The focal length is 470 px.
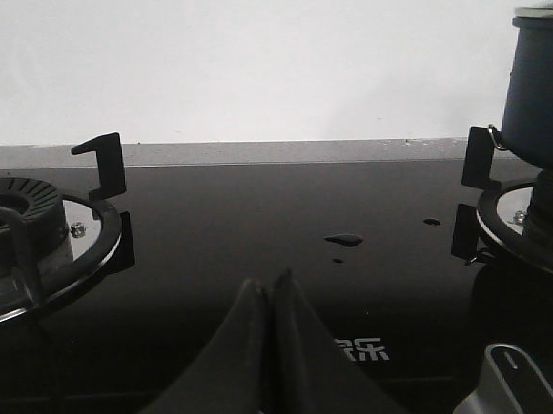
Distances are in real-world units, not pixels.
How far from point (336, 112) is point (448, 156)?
0.452 feet

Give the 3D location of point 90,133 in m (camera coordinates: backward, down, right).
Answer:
(-0.544, -0.086, -0.219)

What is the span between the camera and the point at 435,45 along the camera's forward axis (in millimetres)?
538

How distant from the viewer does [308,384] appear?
6.6 cm

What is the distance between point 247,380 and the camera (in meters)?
0.067

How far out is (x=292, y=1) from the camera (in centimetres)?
50.3

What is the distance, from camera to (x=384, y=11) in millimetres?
517

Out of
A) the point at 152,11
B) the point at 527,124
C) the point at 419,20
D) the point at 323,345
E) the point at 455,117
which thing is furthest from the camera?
the point at 455,117

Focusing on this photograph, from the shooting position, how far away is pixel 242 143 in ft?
1.848

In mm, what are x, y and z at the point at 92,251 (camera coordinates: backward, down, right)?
(-304, 29, -119)

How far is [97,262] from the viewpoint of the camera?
11.70 inches

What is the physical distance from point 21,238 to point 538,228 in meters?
0.319

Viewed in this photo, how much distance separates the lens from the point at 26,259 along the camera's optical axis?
0.246 meters

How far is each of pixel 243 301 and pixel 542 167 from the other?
0.856ft

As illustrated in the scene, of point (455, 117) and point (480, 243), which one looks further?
point (455, 117)

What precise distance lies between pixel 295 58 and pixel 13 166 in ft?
1.059

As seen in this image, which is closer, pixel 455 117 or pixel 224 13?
pixel 224 13
